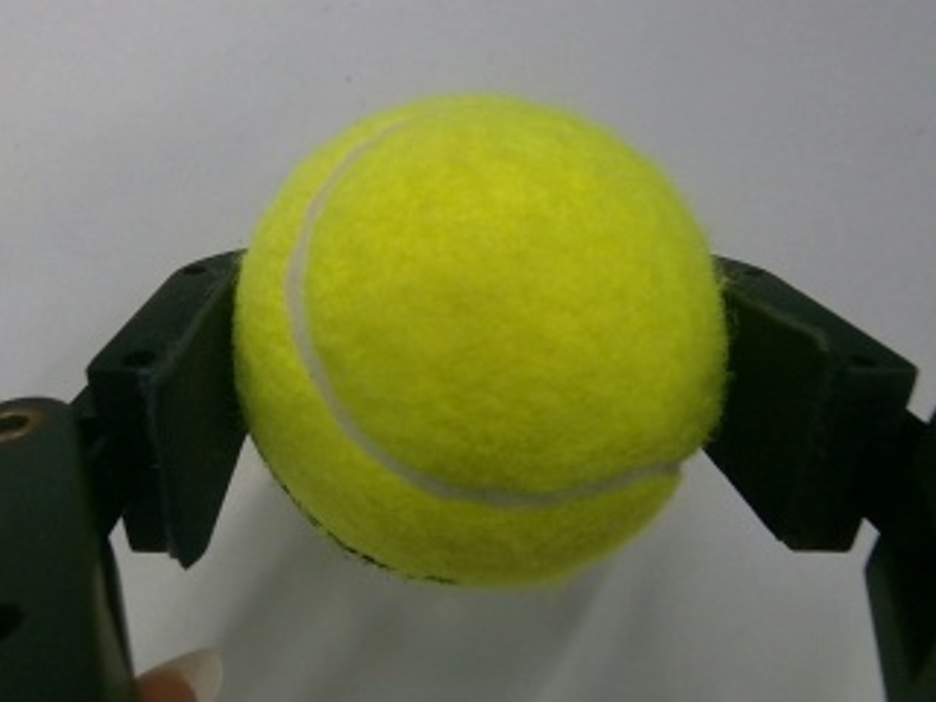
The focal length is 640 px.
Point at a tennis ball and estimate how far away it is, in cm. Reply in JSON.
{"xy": [481, 329], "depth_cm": 7.7}
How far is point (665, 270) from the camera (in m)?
0.083
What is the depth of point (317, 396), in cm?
8.1
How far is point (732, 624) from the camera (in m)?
0.133
